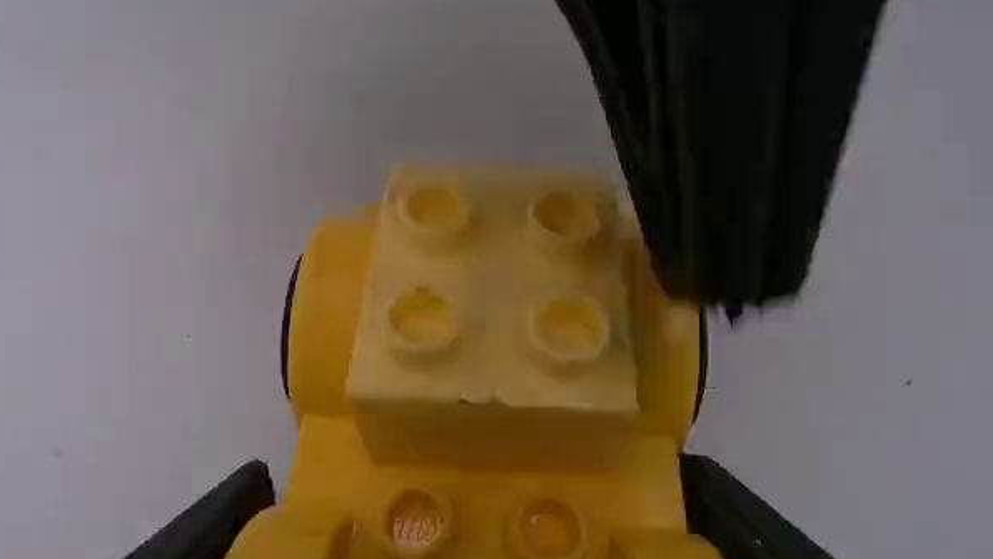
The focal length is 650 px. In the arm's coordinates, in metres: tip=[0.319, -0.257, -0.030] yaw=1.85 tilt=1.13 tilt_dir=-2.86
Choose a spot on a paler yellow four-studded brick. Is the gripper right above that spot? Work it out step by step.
Paler yellow four-studded brick: pixel (493, 279)
Spot straight below the gripper: (476, 496)
Gap right in the picture ≈ 0.002 m
Gap up in the picture ≈ 0.014 m
Picture right, in the arm's axes = (cos(yaw), sin(yaw)) = (cos(1.85), sin(1.85)) = (-0.276, 0.961)
Picture up, in the arm's axes = (-sin(yaw), cos(yaw)) = (-0.961, -0.276)
Move = gap right · picture right + gap up · picture up = 0.002 · (-0.276, 0.961) + 0.014 · (-0.961, -0.276) = (-0.014, -0.002) m
Target = tip + move = (0.319, -0.257) + (-0.014, -0.002) = (0.305, -0.259) m
Length of the move = √((-0.014)² + (-0.002)²) = 0.014 m
Lined up (within 0.02 m)? 0.014 < 0.02, so yes
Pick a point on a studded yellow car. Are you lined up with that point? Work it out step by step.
Studded yellow car: pixel (483, 479)
Spot straight below the gripper: (476, 496)
Gap right in the picture ≈ 0.001 m
Gap up in the picture ≈ -0.003 m
Picture right, in the arm's axes = (cos(yaw), sin(yaw)) = (cos(1.85), sin(1.85)) = (-0.276, 0.961)
Picture up, in the arm's axes = (-sin(yaw), cos(yaw)) = (-0.961, -0.276)
Move = gap right · picture right + gap up · picture up = 0.001 · (-0.276, 0.961) + (-0.003) · (-0.961, -0.276) = (0.003, 0.002) m
Target = tip + move = (0.319, -0.257) + (0.003, 0.002) = (0.322, -0.255) m
Length of the move = √(0.003² + 0.002²) = 0.004 m
Lined up (within 0.02 m)? 0.004 < 0.02, so yes
